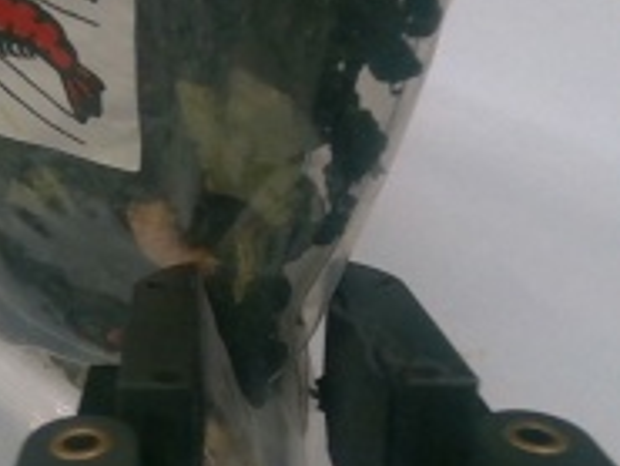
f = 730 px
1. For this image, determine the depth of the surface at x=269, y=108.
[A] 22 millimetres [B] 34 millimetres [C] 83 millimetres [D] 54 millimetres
C
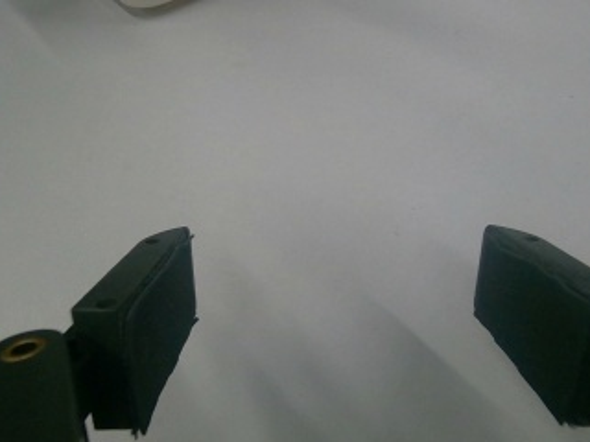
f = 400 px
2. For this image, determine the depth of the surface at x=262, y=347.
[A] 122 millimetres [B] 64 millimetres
A
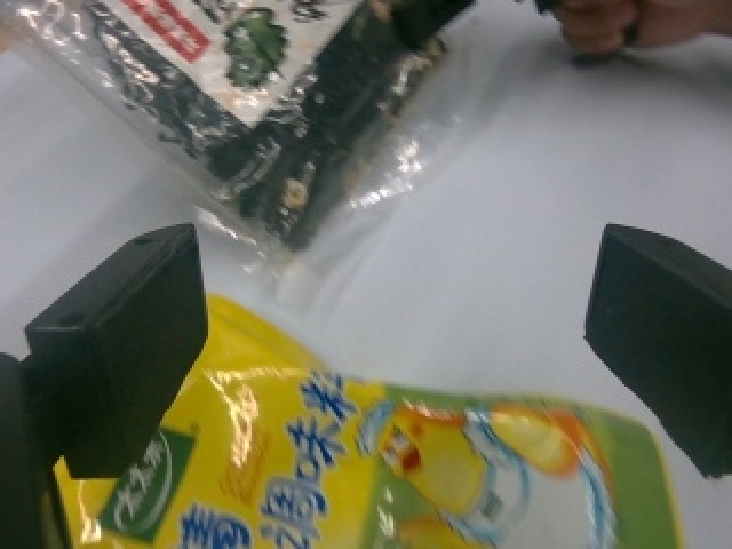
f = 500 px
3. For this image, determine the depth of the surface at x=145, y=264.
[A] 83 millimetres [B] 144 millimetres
A
